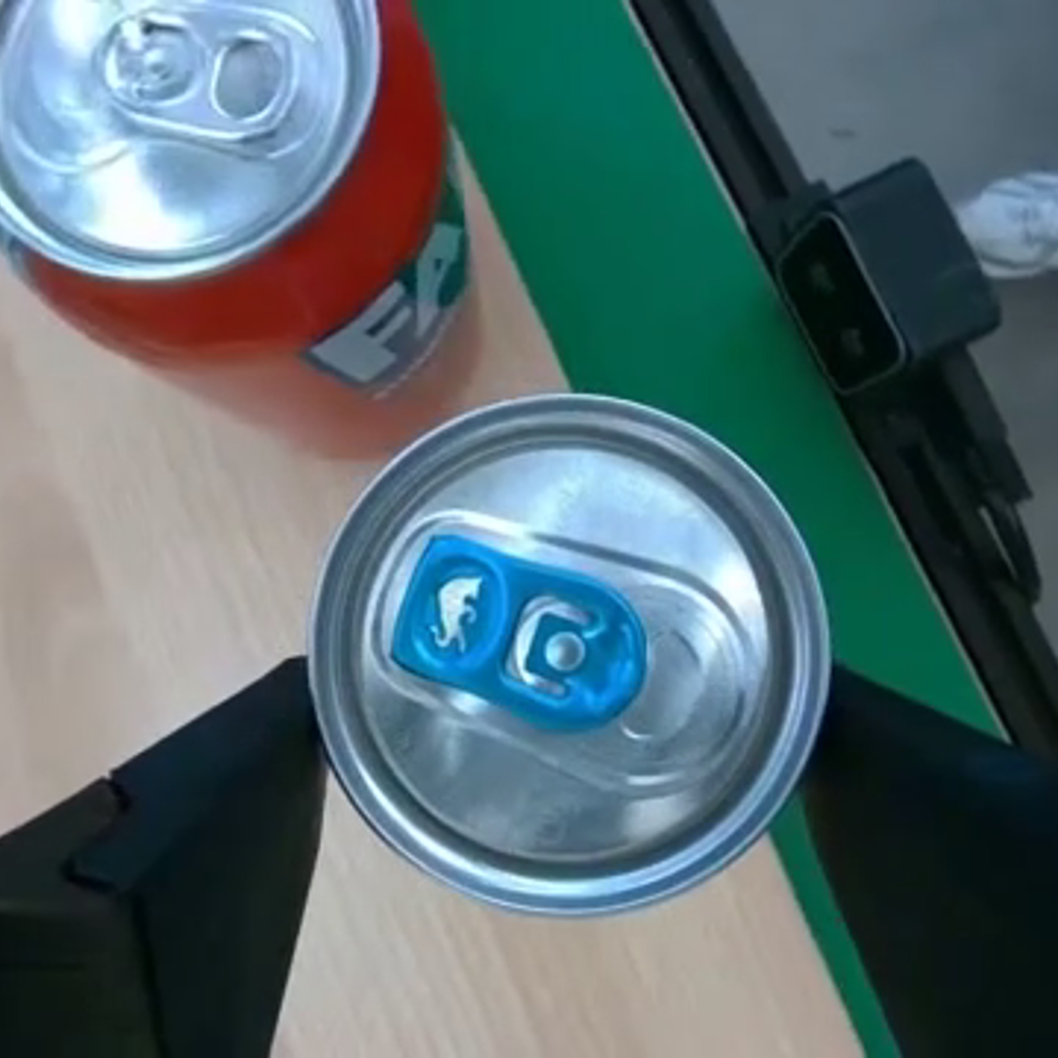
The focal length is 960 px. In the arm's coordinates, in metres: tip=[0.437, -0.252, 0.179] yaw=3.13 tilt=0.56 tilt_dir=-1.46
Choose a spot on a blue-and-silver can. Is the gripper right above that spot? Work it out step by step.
Blue-and-silver can: pixel (571, 648)
Going straight down, the gripper lands at: (560, 703)
Offset right in the image ≈ 0.002 m
Offset up in the image ≈ 0.005 m
Image right, in the arm's axes = (cos(yaw), sin(yaw)) = (cos(3.13), sin(3.13)) = (-1.000, 0.012)
Image up, in the arm's axes = (-sin(yaw), cos(yaw)) = (-0.012, -1.000)
Move = offset right · image right + offset up · image up = 0.002 · (-1.000, 0.012) + 0.005 · (-0.012, -1.000) = (-0.002, -0.005) m
Target = tip + move = (0.437, -0.252) + (-0.002, -0.005) = (0.435, -0.257) m
Length of the move = √((-0.002)² + (-0.005)²) = 0.005 m
Lined up (within 0.02 m)? 0.005 < 0.02, so yes
